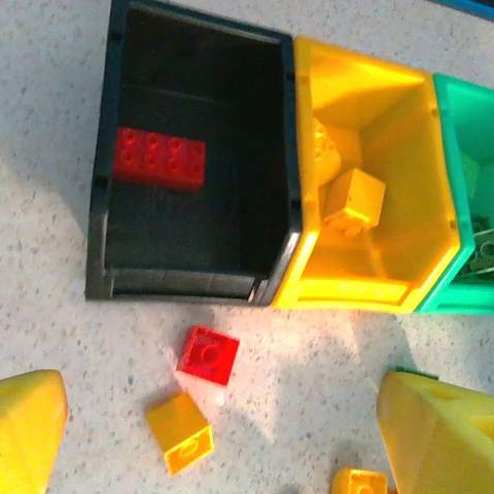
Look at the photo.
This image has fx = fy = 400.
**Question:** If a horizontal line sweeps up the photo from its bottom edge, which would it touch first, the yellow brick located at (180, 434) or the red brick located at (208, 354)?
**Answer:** the yellow brick

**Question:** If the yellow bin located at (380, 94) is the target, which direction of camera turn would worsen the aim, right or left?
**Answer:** left

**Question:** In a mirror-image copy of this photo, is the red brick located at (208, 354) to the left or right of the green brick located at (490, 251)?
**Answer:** right

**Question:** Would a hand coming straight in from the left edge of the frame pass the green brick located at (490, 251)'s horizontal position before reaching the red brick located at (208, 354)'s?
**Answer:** no

